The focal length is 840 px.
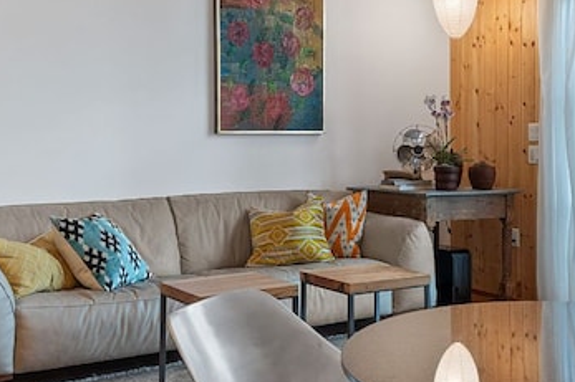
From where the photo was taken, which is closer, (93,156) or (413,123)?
(93,156)

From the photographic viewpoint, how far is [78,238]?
157 inches

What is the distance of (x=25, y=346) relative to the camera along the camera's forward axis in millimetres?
3605

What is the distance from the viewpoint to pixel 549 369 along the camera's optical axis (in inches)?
60.2

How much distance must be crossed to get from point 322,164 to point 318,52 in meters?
0.72

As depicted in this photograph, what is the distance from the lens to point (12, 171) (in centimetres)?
444

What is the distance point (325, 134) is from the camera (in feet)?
17.6

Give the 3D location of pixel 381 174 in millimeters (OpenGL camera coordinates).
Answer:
(630, 110, -5579)

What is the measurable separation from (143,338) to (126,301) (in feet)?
0.61

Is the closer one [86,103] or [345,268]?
[345,268]

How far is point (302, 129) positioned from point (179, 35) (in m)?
0.95

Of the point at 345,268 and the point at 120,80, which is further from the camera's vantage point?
the point at 120,80

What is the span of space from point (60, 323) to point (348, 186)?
7.59 feet

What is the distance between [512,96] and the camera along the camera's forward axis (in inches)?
205

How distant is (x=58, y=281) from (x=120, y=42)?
56.7 inches

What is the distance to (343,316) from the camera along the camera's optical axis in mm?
4358

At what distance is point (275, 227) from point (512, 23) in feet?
6.68

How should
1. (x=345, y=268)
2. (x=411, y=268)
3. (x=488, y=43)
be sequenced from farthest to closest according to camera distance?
(x=488, y=43) → (x=411, y=268) → (x=345, y=268)

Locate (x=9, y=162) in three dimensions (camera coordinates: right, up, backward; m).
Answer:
(-1.40, 0.15, -4.43)

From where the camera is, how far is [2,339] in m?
3.54

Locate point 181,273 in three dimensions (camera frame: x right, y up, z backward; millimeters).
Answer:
(-555, -435, -4583)

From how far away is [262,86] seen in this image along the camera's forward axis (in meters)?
5.07

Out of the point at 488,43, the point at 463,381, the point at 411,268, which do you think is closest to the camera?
the point at 463,381
